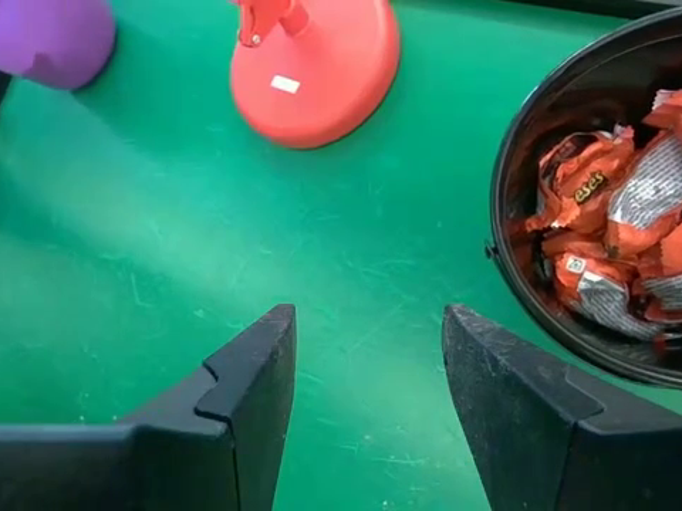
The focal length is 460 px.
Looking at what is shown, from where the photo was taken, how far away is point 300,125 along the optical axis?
1.159 feet

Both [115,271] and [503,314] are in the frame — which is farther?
[115,271]

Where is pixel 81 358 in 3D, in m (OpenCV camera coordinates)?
(-0.253, 0.100, 0.447)

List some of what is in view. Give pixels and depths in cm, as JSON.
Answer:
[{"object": "black cup", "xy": [654, 213], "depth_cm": 23.1}]

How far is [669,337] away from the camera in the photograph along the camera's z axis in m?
0.250

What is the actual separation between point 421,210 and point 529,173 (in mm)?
103

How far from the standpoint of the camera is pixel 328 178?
14.37 inches

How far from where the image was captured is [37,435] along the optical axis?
1.39 inches

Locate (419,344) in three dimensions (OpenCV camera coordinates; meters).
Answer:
(0.053, 0.060, 0.312)

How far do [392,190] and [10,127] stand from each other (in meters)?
0.522

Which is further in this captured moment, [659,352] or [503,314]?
[503,314]

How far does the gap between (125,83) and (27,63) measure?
0.088 metres

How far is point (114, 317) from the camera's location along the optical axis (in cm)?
43.8

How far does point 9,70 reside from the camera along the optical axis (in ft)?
1.461

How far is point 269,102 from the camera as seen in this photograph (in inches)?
14.48

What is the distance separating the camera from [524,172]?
230 millimetres

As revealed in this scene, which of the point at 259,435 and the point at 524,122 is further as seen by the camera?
the point at 524,122

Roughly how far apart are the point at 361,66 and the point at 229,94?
14.8 centimetres
